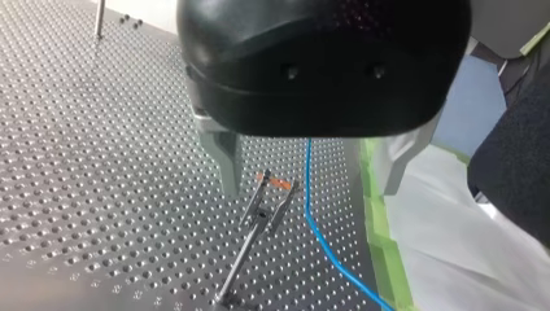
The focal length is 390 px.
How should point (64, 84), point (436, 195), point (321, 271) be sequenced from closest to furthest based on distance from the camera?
point (321, 271), point (64, 84), point (436, 195)

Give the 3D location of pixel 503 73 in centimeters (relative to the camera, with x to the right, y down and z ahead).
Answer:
(74.2, -31.3, 130.7)

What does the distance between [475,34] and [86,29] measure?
3.878ft

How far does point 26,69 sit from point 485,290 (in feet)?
2.503

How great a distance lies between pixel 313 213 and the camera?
1.903ft

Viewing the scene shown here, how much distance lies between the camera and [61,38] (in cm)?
69.9

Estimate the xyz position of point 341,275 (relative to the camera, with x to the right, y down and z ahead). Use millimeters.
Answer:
(79, 137, 501)

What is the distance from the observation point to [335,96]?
0.086 m

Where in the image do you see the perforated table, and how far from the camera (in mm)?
(97, 162), 496 mm

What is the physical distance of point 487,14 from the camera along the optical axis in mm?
1279

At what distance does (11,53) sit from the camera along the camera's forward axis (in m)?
0.603

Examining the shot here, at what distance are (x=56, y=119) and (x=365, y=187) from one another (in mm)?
488

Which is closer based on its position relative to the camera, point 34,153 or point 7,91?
point 34,153

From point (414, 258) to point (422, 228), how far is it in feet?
0.318

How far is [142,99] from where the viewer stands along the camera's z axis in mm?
644

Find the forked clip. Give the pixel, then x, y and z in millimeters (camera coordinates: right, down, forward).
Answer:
(263, 214), at (-14, 41, 346)

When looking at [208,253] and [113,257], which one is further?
[208,253]

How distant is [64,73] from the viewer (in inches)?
24.31

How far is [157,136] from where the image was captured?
582 millimetres
